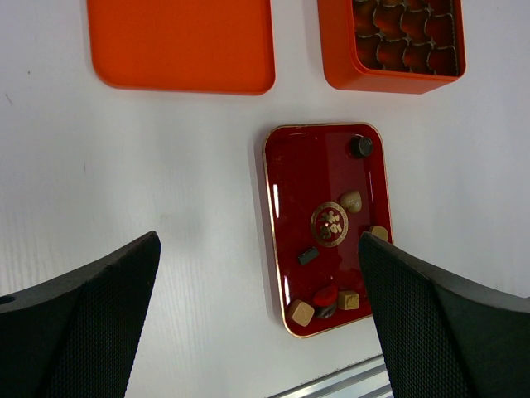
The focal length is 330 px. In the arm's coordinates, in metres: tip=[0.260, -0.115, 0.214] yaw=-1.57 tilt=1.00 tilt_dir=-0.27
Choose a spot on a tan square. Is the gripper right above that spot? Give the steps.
Tan square: pixel (349, 298)
Going straight down, the gripper lands at: (185, 230)
Gap right in the picture ≈ 0.194 m
Gap up in the picture ≈ -0.083 m
Picture right, in the arm's axes = (cos(yaw), sin(yaw)) = (cos(-1.57), sin(-1.57)) = (0.001, -1.000)
Picture up, in the arm's axes = (-sin(yaw), cos(yaw)) = (1.000, 0.001)
Move = gap right * picture right + gap up * picture up = 0.194 * (0.001, -1.000) + (-0.083) * (1.000, 0.001) = (-0.083, -0.194) m
Goal = tip + move = (0.260, -0.115) + (-0.083, -0.194) = (0.177, -0.309) m
Length of the move = sqrt((-0.083)^2 + (-0.194)^2) = 0.211 m
Lined up (within 0.02 m)? 0.211 >= 0.02, so no
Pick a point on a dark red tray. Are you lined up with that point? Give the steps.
Dark red tray: pixel (311, 167)
Going straight down, the gripper lands at: (185, 230)
Gap right in the picture ≈ 0.147 m
Gap up in the picture ≈ 0.074 m
Picture right, in the arm's axes = (cos(yaw), sin(yaw)) = (cos(-1.57), sin(-1.57)) = (0.001, -1.000)
Picture up, in the arm's axes = (-sin(yaw), cos(yaw)) = (1.000, 0.001)
Move = gap right * picture right + gap up * picture up = 0.147 * (0.001, -1.000) + 0.074 * (1.000, 0.001) = (0.074, -0.147) m
Goal = tip + move = (0.260, -0.115) + (0.074, -0.147) = (0.334, -0.262) m
Length of the move = sqrt(0.074^2 + (-0.147)^2) = 0.165 m
Lined up (within 0.02 m)? 0.165 >= 0.02, so no
